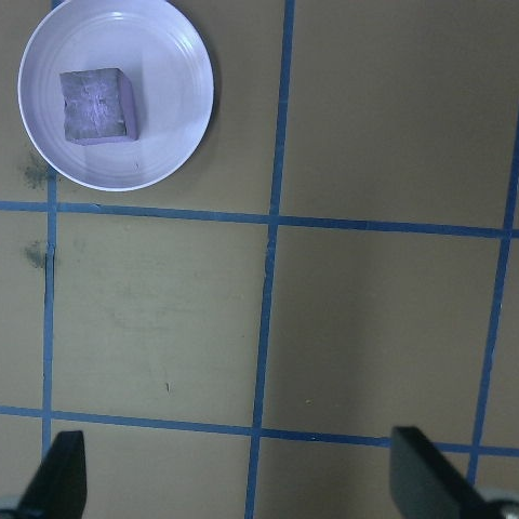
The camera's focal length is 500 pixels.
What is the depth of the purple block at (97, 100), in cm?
45.8
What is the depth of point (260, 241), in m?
0.537
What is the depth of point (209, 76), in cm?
50.0
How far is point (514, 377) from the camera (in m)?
0.534
